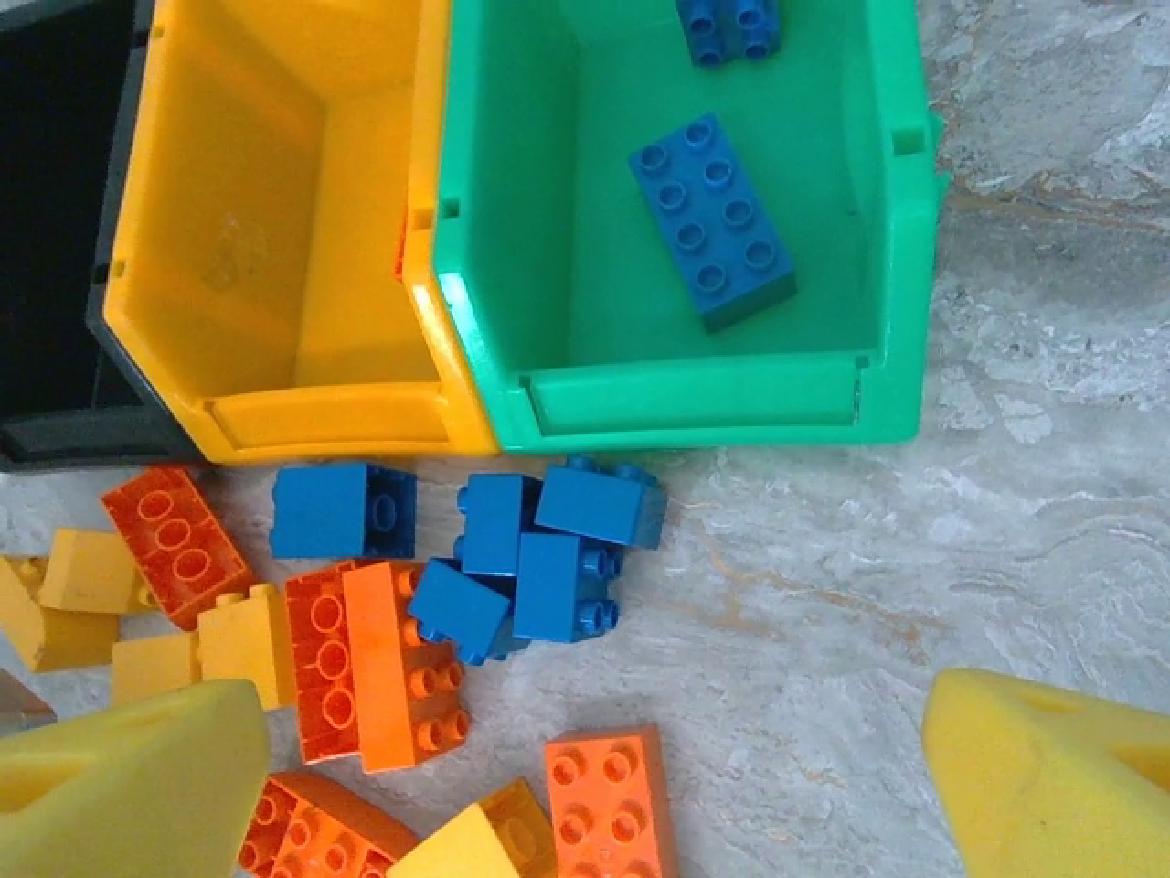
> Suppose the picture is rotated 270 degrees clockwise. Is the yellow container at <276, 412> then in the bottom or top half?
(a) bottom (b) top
(a)
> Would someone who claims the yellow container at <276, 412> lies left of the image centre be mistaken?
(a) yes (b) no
(b)
